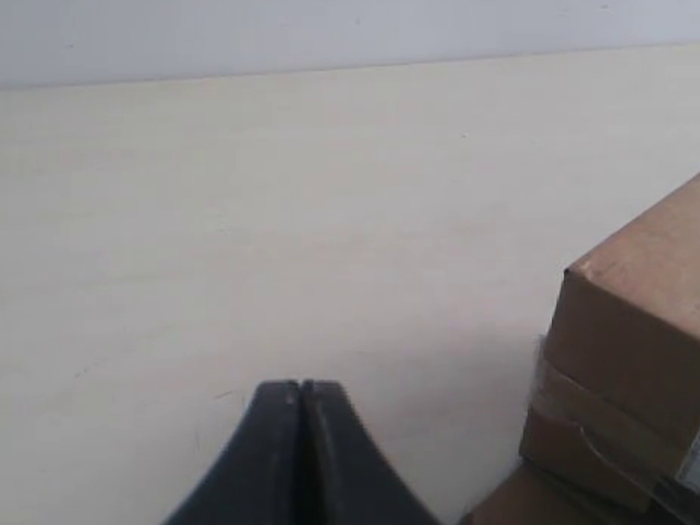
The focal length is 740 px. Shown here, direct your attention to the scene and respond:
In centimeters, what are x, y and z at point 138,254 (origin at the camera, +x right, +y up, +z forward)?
(-12.8, 0.4, 44.2)

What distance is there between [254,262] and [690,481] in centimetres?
25.8

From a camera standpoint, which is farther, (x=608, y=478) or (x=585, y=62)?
(x=585, y=62)

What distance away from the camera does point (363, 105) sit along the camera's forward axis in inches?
24.78

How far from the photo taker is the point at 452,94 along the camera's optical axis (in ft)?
2.16

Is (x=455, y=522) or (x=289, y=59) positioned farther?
(x=289, y=59)

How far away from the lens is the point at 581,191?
535 millimetres

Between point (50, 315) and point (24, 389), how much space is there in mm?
54

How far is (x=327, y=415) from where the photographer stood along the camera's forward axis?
0.337 feet

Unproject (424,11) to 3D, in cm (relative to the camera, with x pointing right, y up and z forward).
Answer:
(6.8, 23.1, 68.5)

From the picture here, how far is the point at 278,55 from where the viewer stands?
0.67m

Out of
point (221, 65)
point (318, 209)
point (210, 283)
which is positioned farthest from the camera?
point (221, 65)

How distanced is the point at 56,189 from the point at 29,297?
0.12m

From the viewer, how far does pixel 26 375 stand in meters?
0.36

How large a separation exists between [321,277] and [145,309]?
10.2cm

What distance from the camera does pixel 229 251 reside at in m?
0.45

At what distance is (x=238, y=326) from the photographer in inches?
15.65

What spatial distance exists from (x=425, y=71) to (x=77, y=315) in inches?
16.79

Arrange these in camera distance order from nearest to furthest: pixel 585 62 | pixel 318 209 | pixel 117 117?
pixel 318 209
pixel 117 117
pixel 585 62

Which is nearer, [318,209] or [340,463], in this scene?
[340,463]

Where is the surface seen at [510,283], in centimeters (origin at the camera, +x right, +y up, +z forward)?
(9.3, -1.2, 44.3)

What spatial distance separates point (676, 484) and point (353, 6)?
0.51 m

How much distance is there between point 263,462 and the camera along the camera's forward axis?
0.09 metres
